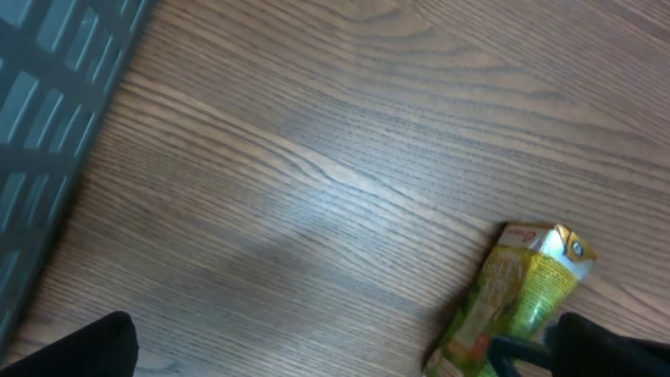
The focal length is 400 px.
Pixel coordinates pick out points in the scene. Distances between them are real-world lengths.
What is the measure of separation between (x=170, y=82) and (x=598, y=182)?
1.075ft

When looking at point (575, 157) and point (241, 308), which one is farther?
point (575, 157)

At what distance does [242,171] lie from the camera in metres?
0.265

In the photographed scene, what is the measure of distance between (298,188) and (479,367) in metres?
0.159

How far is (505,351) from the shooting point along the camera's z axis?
8.39 inches

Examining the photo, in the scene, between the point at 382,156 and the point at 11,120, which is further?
the point at 382,156

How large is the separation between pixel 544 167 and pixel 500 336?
0.144m

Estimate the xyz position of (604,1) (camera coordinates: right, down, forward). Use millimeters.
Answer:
(218, -151, 319)

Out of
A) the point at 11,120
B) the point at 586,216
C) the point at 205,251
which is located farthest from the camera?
the point at 586,216

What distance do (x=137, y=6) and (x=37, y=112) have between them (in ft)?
0.284

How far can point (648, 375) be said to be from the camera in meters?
0.063

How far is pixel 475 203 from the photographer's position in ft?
0.960

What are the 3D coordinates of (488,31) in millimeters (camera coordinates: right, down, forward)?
(117, -119, 300)

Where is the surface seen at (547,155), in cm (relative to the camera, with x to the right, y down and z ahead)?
(16.4, -2.5, 30.4)

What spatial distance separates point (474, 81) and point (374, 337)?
7.92 inches

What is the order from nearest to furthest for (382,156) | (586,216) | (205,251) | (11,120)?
1. (11,120)
2. (205,251)
3. (382,156)
4. (586,216)

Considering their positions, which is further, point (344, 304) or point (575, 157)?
point (575, 157)

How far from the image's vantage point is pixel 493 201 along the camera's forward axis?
0.969 feet

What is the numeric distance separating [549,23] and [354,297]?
0.259 meters

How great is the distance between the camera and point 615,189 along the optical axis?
1.029 feet

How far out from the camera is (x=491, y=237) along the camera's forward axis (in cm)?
29.4

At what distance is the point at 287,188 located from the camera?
10.62 inches

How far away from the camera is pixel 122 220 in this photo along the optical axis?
9.90 inches
